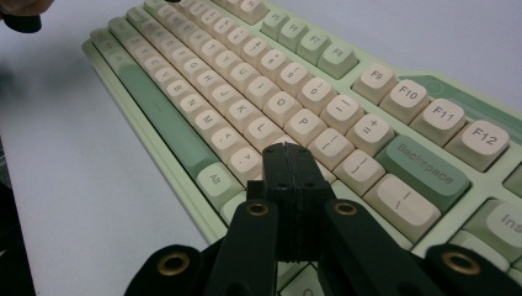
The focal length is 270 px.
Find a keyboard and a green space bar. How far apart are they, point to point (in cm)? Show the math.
Keyboard: at (230, 79), depth: about 17.7 cm
Green space bar: at (195, 154), depth: about 15.0 cm
Difference in the image plane: about 5.2 cm
Depth difference = 17.7 - 15.0 = 2.7 cm
Total distance = sqrt(difference in the image plane^2 + depth difference^2) = sqrt(5.2^2 + 2.7^2) = 5.9 cm
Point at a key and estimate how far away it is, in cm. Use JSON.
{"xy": [480, 141], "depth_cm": 11.7}
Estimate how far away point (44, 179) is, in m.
0.19
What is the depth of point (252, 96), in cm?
16.5
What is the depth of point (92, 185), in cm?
18.4
